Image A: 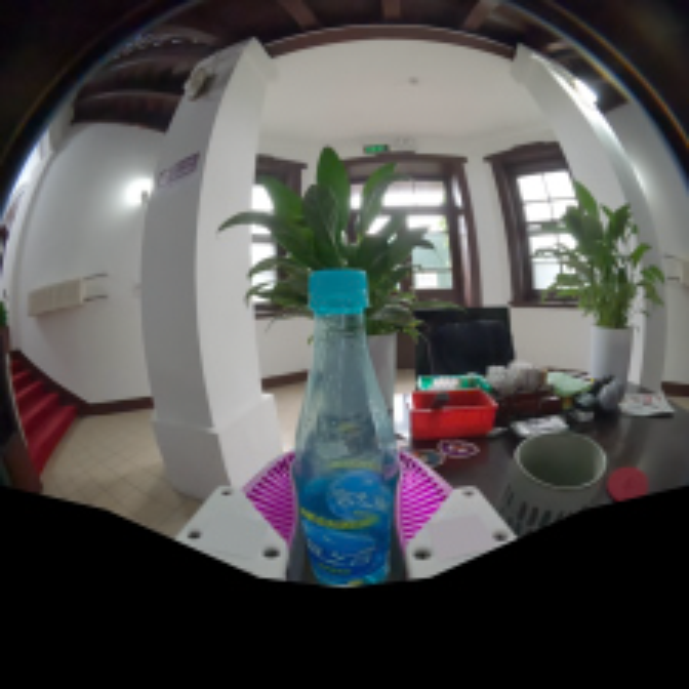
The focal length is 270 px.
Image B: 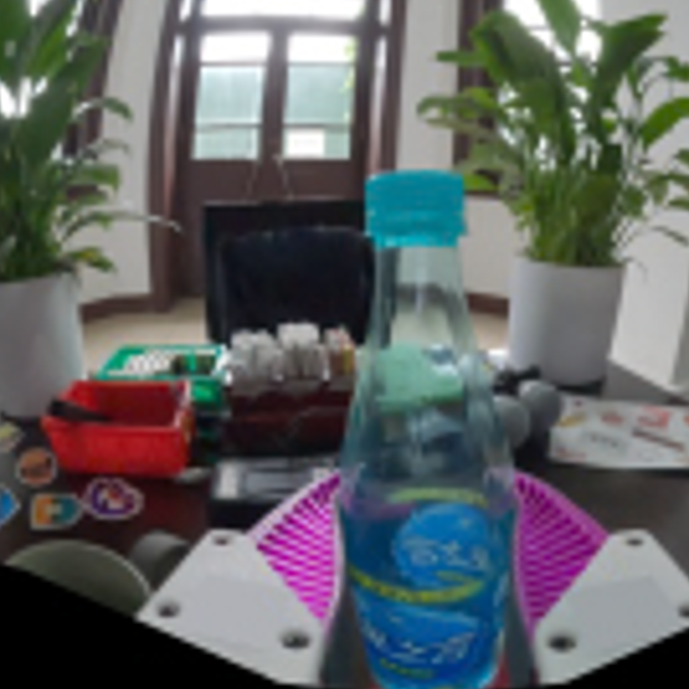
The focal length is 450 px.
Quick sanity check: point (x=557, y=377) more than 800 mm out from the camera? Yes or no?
No.
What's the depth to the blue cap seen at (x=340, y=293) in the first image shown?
Somewhere near 100 mm.
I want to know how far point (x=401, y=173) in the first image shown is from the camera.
Depth: 4305 mm.
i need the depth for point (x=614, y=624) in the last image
The depth is 58 mm.
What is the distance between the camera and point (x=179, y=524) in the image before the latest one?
I'd say 1102 mm.
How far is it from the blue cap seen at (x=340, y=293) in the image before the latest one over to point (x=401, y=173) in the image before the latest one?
Estimated: 5392 mm.
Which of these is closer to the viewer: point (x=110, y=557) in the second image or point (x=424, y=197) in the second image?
Point (x=424, y=197) in the second image, I think.
